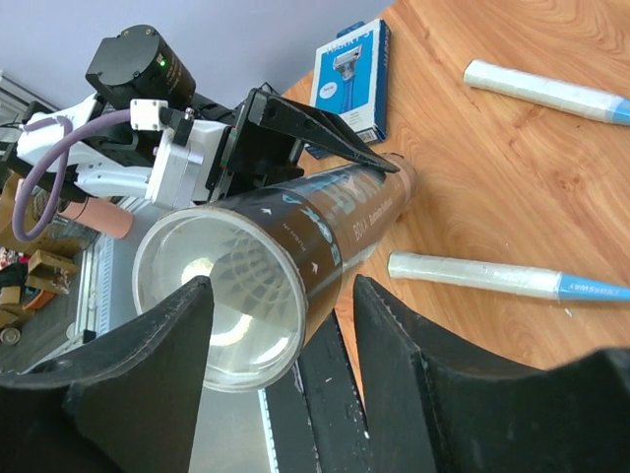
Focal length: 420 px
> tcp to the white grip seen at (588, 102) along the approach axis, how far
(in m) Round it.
0.26 metres
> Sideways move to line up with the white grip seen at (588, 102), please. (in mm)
Right: 288 millimetres
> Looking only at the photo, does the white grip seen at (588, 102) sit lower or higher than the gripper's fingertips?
Higher
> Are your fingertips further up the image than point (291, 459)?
Yes
